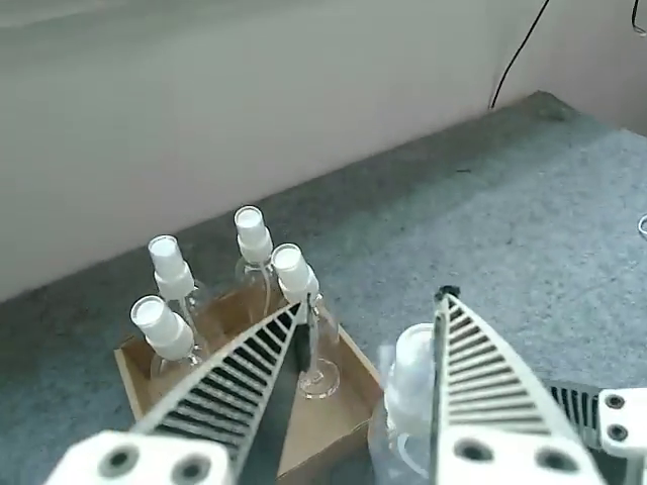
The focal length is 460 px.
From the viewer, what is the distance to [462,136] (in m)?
0.64

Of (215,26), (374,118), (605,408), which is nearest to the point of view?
(605,408)

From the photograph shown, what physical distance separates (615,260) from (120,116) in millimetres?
486

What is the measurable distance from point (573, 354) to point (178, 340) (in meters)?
0.30

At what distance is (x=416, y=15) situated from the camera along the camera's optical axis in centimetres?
53.5

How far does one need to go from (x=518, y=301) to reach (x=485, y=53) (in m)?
0.39

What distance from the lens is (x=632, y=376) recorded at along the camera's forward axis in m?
0.35

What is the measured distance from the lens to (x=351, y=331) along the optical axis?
0.40 meters

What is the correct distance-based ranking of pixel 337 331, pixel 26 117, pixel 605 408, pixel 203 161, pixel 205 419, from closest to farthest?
pixel 205 419 → pixel 605 408 → pixel 337 331 → pixel 26 117 → pixel 203 161

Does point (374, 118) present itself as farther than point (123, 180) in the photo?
Yes

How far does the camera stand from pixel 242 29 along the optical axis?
1.441ft

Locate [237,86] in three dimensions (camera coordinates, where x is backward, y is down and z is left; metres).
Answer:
(-0.467, -0.160, 0.089)

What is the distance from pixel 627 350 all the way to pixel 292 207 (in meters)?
0.36

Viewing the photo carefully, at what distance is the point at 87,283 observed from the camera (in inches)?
18.47

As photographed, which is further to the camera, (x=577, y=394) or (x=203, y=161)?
(x=203, y=161)

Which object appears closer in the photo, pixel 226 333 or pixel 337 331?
pixel 337 331

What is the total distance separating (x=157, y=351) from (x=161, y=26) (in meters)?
0.29

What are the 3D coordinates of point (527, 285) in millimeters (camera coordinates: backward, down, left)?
(-423, 40, -188)

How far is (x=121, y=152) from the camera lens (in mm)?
441

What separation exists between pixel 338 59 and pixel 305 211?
175mm

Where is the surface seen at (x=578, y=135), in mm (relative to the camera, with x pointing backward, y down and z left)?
(-622, -145, -346)

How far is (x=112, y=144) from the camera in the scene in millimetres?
433

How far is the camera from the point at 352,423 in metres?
0.33
